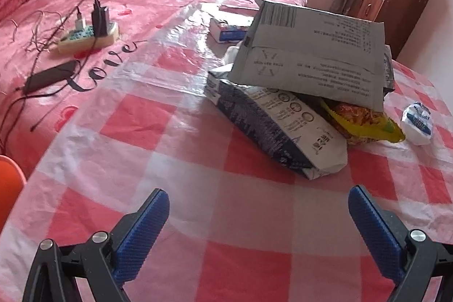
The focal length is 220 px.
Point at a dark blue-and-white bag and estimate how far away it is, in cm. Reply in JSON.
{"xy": [276, 126], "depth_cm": 16.7}
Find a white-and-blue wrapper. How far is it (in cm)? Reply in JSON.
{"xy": [418, 122], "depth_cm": 25.5}
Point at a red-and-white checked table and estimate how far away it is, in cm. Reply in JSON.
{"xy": [247, 216], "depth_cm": 14.4}
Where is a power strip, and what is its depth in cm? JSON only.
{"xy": [88, 35], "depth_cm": 39.1}
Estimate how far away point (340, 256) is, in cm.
13.6
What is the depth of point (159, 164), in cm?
15.5
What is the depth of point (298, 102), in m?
0.203
